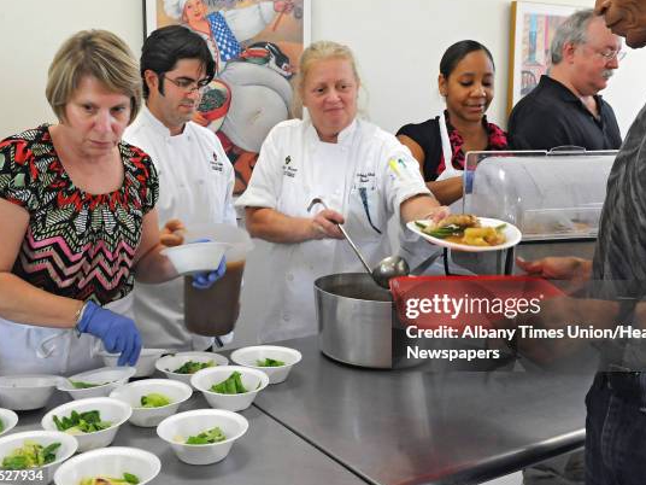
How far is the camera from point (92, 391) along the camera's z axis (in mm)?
1234

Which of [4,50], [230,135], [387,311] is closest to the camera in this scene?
[387,311]

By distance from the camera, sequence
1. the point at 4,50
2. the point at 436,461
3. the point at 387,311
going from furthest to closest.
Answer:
the point at 4,50
the point at 387,311
the point at 436,461

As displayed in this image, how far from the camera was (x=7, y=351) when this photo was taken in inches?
60.0

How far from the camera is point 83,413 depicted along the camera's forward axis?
114cm

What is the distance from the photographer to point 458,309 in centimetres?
114

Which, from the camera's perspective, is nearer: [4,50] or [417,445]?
[417,445]

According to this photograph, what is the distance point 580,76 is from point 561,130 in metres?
0.26

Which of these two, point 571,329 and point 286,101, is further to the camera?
point 286,101

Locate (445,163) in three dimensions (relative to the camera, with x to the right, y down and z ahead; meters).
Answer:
(0.47, -0.30, 2.43)

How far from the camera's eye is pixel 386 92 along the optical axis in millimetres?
3094

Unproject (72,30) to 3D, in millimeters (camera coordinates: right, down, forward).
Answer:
(-904, -765, 2307)

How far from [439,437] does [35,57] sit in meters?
1.92

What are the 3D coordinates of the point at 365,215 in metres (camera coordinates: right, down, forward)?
(0.14, -0.09, 2.11)

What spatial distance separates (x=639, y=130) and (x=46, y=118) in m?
2.02

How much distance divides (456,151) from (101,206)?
1429 millimetres

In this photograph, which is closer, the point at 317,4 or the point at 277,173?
the point at 277,173

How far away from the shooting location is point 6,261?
4.52 feet

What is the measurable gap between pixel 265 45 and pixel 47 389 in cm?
189

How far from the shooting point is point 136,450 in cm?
100

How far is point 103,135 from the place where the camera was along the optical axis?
143 centimetres

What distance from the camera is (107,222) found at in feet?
4.98

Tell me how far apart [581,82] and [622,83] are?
176 centimetres
